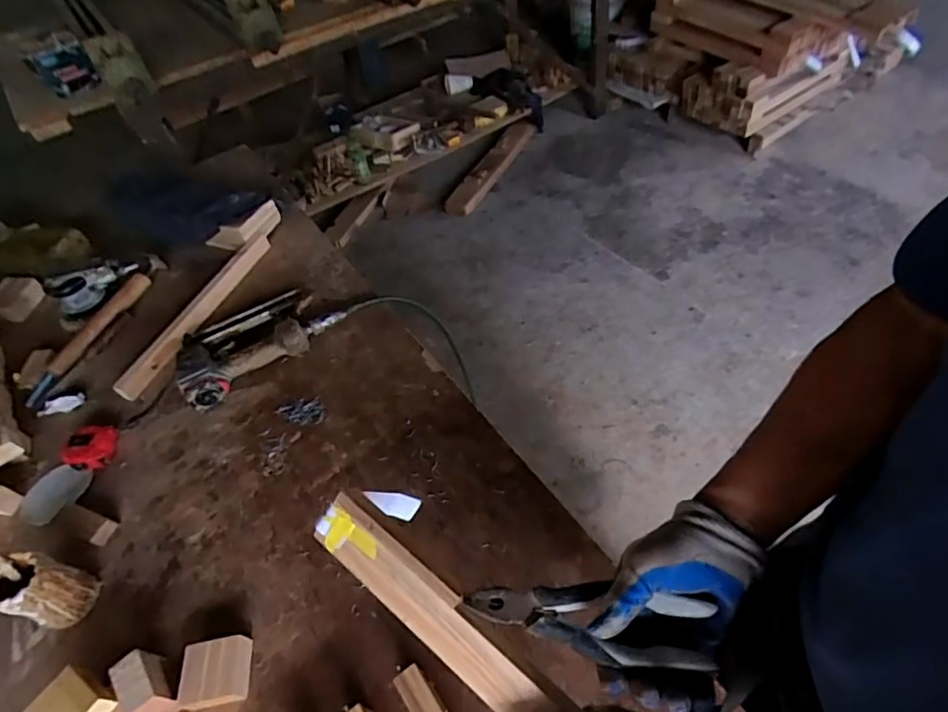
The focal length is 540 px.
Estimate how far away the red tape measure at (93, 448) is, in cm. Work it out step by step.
Opposite edges: (61, 451), (116, 450)
Physical size ≈ 8.1 cm
Size in the image = √((116 - 61)² + (451 - 450)²) = 55 px
Depth = focal length × physical size / size in the image = 540 × 8.1 / 55 = 79.5 cm
